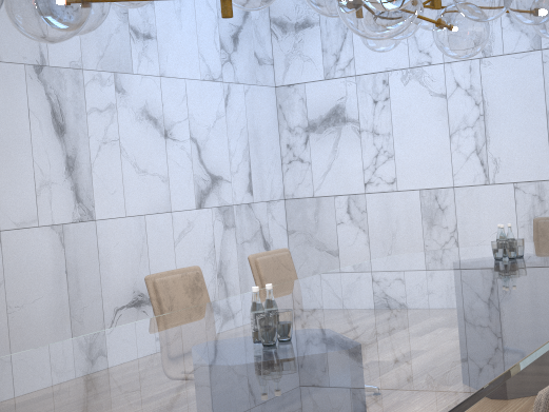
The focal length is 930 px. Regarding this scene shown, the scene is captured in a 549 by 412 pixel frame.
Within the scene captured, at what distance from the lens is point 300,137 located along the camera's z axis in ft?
33.5

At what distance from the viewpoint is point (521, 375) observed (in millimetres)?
5655

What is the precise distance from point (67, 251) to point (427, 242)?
375cm

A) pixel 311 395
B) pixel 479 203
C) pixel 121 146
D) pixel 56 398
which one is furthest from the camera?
pixel 479 203

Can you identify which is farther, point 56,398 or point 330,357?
point 330,357

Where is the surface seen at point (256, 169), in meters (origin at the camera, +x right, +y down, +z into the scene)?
(-0.19, -0.39, 9.93)

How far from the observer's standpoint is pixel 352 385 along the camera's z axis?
2680 millimetres

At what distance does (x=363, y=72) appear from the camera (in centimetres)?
976

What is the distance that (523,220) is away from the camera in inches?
352

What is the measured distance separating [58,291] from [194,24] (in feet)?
10.2

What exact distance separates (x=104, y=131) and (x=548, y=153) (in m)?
4.12

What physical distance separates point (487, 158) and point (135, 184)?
343cm

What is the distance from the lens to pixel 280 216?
10.3m

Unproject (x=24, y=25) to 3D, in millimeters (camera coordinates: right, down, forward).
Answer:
(-827, -599, 3157)

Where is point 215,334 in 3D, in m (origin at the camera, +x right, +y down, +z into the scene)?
(-0.24, 0.52, 3.85)

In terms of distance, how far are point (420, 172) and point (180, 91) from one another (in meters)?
2.56

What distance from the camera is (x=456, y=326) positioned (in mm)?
3513

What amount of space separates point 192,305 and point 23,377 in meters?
2.05

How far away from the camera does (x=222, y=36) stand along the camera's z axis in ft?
31.3

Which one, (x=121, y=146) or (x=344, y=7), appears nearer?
(x=344, y=7)

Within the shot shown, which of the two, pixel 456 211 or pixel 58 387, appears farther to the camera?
pixel 456 211

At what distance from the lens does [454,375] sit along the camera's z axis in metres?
2.67

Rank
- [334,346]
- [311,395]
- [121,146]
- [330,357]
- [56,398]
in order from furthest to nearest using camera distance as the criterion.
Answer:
[121,146] → [334,346] → [330,357] → [56,398] → [311,395]
